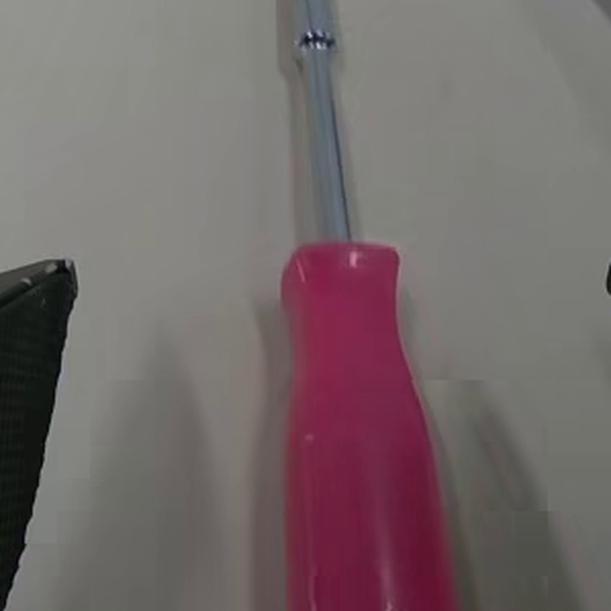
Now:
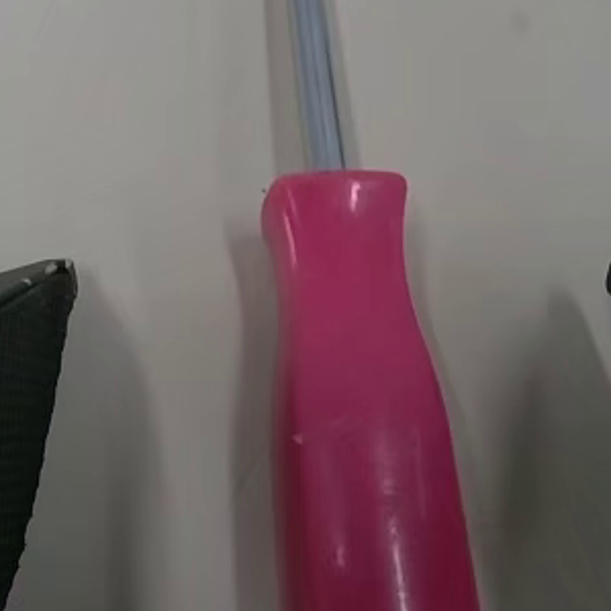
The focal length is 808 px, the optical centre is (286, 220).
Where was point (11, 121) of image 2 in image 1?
[50, 195]
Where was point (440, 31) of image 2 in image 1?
[382, 103]
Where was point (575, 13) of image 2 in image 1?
[486, 82]
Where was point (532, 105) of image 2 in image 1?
[460, 149]
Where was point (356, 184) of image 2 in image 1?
moved
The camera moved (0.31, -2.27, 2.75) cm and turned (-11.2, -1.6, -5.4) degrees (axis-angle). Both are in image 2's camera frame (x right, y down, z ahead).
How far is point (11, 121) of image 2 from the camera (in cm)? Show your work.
In image 1: (50, 195)
Lens distortion: small
With the camera's turn undone = (50, 195) rotated by (11.2, 1.6, 5.4) degrees = (79, 13)
Parallax in y = 13 − 121 = -108 px
Pixels from centre = 13 − 220 = -207 px
Depth = (focal length × move down − pixels from centre × move ahead) ÷ parallax = (808 × (-2.27) − (-207) × 2.75) ÷ (-108) = (-1834.16 − (-569.25)) ÷ (-108) = -1264.91 ÷ (-108) = 11.7 cm
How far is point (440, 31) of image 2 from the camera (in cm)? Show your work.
In image 1: (382, 103)
Lens distortion: small
With the camera's turn undone = (382, 103) rotated by (11.2, 1.6, 5.4) degrees = (429, -54)
Parallax in y = -54 − 31 = -85 px
Pixels from centre = -54 − 220 = -274 px
Depth = (focal length × move down − pixels from centre × move ahead) ÷ parallax = (808 × (-2.27) − (-274) × 2.75) ÷ (-85) = (-1834.16 − (-753.5)) ÷ (-85) = -1080.66 ÷ (-85) = 12.7 cm
